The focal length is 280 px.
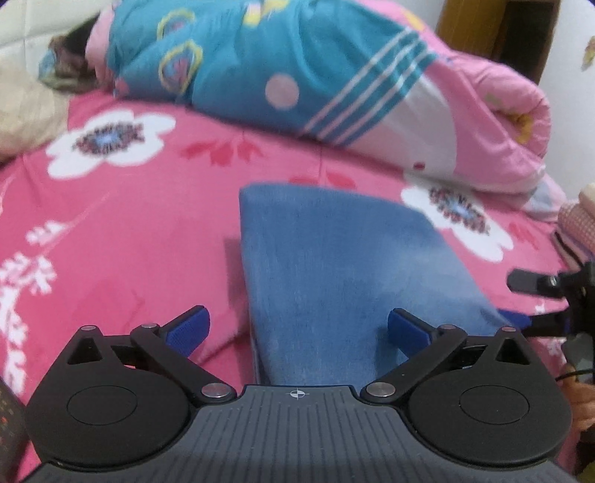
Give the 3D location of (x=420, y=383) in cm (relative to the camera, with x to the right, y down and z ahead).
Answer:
(3.3, 3.7, 6.4)

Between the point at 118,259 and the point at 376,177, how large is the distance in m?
0.380

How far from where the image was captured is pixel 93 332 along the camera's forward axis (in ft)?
0.252

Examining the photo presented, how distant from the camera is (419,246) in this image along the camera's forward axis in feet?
0.783

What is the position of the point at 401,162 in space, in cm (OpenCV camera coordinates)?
(17.7, -14.2, 44.3)

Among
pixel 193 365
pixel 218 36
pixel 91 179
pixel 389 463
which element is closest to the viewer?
pixel 389 463

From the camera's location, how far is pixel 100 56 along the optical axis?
452 mm

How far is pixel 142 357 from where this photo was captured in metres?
0.076

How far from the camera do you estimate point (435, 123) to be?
372 millimetres

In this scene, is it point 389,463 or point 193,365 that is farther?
point 193,365

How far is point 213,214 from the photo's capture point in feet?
0.870

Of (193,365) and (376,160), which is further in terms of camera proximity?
(376,160)

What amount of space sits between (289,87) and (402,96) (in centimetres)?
17.3

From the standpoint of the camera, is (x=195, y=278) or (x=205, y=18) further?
(x=205, y=18)

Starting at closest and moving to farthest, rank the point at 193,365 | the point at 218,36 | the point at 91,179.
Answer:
the point at 193,365, the point at 91,179, the point at 218,36

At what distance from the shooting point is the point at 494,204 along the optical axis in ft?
1.635

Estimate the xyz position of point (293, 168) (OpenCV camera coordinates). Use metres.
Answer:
(-0.006, -0.110, 0.386)

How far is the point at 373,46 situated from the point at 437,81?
0.369 feet

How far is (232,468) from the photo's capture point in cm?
3.7

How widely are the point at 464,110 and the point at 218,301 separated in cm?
43.9

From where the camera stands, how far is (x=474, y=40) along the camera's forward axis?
158.9 cm

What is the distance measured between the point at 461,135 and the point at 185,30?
57.0cm

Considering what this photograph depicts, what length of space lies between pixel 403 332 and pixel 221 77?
0.478 metres
